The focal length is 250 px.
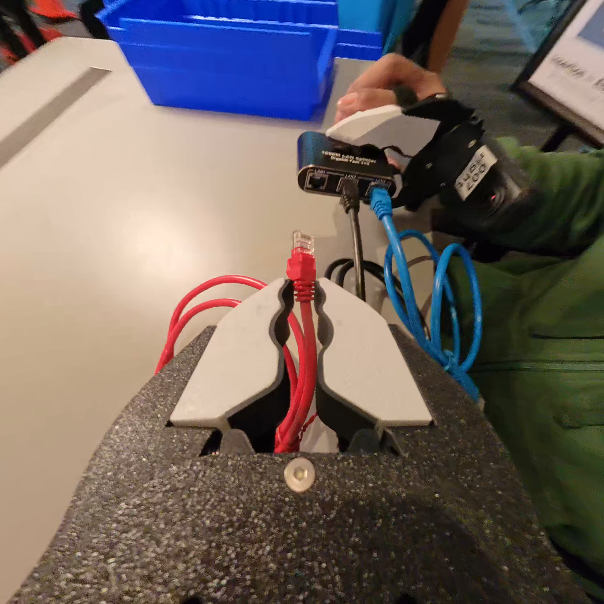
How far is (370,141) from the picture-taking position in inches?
7.69

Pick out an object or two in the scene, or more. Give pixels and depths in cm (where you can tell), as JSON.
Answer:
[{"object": "switch", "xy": [346, 168], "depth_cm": 18.6}, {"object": "red cord", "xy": [305, 261]}]

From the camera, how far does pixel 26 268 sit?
0.27 meters

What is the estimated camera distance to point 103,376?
0.720 ft

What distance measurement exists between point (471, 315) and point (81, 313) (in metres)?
0.43

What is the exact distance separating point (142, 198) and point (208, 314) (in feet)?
0.64

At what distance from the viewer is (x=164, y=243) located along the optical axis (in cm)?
28.7

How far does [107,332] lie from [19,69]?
24.78 inches

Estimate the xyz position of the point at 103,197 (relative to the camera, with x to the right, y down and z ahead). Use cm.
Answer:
(-25.1, -13.2, 32.1)

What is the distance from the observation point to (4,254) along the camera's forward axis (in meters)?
0.28

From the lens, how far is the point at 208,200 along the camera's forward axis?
0.32 m

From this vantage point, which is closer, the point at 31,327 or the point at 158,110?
the point at 31,327

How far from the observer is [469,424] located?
0.204 feet

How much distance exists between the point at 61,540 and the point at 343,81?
2.010 ft

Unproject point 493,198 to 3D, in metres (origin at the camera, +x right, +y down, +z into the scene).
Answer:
(0.163, -0.088, 0.216)

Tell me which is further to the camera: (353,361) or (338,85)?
(338,85)

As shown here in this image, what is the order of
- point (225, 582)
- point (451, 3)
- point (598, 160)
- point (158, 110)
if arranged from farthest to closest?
point (451, 3) > point (158, 110) > point (598, 160) > point (225, 582)

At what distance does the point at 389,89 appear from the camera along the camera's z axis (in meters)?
0.22
